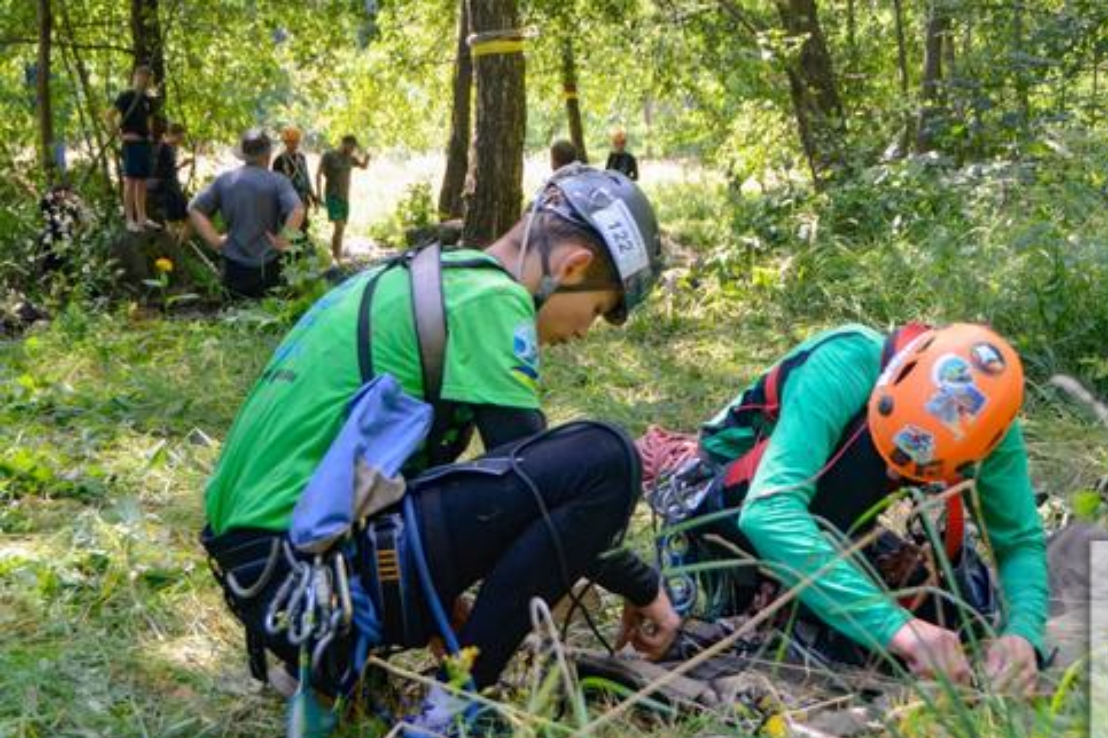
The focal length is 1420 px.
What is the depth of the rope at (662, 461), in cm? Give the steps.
Edges: (651, 424), (651, 489)
Actual size ~ 16.4 cm
Apparent size = 489 - 424 = 65 px
Depth = focal length * actual size / apparent size = 1420 * 16.4 / 65 = 358.3 cm
